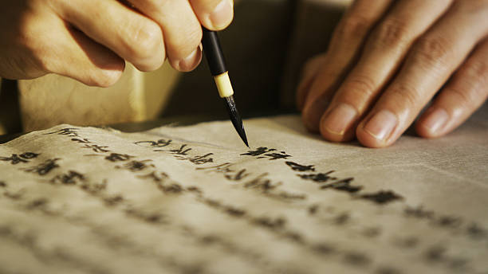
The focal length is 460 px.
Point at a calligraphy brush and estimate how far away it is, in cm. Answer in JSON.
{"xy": [222, 78], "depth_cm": 19.5}
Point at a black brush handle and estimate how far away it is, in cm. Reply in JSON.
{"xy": [213, 52], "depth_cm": 19.1}
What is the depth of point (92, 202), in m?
0.140
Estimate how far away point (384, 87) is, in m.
0.219
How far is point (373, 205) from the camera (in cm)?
14.4
